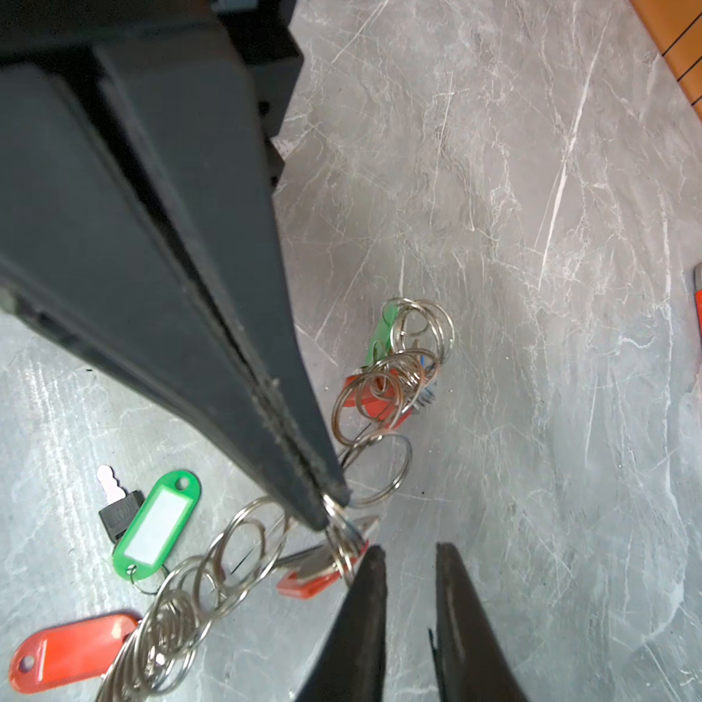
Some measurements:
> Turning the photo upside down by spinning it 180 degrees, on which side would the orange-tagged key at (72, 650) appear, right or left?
right
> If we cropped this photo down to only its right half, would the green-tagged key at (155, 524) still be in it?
no
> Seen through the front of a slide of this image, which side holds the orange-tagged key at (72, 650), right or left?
left
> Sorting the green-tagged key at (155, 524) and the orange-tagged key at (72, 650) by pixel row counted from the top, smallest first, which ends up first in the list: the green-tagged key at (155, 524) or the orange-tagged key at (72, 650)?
the green-tagged key
